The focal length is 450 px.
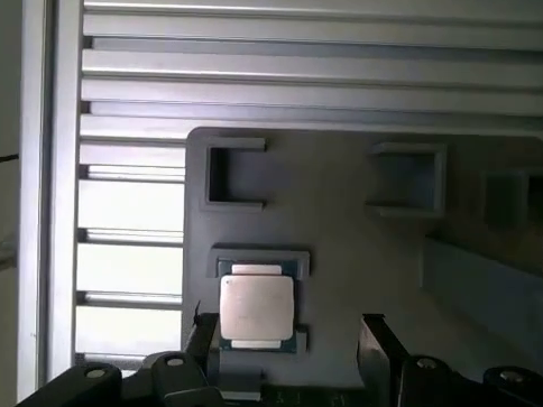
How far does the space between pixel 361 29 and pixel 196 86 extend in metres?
0.11

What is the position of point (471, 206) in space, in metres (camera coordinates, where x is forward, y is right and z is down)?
(0.269, 0.120, 0.002)

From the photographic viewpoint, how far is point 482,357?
275 mm

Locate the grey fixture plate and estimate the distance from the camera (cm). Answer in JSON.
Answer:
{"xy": [344, 257], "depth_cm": 26.9}

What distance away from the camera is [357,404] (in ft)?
0.85

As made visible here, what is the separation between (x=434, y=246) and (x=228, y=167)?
0.414 feet

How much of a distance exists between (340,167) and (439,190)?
0.06 meters

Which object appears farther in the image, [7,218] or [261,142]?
[7,218]

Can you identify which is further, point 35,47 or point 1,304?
point 1,304

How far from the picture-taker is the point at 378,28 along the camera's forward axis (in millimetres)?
269

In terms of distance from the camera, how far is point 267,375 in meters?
0.27

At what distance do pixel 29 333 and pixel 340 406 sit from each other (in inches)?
7.69

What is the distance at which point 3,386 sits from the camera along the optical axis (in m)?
1.12

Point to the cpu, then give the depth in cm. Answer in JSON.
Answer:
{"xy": [257, 310], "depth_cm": 25.4}

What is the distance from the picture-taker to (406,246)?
26.9cm

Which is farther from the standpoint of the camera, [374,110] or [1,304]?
[1,304]

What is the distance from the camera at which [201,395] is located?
0.308ft

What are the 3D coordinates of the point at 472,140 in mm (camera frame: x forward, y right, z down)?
(267, 120, -38)

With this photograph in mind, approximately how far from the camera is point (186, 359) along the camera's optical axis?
115 mm
